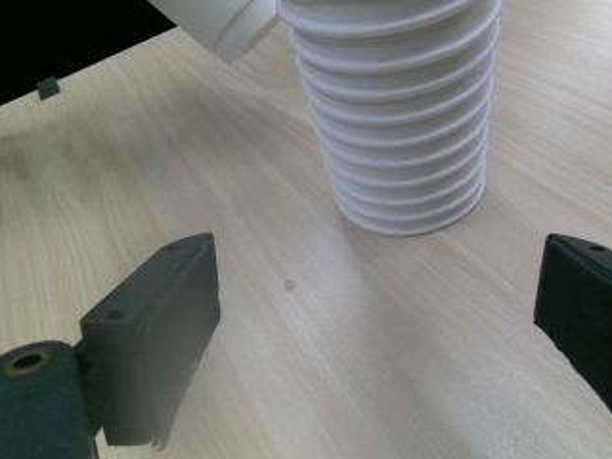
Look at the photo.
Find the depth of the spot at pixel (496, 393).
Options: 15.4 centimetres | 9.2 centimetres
15.4 centimetres

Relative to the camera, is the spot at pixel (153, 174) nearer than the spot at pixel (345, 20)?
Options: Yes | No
No

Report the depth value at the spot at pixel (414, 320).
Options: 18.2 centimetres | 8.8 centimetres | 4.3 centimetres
18.2 centimetres

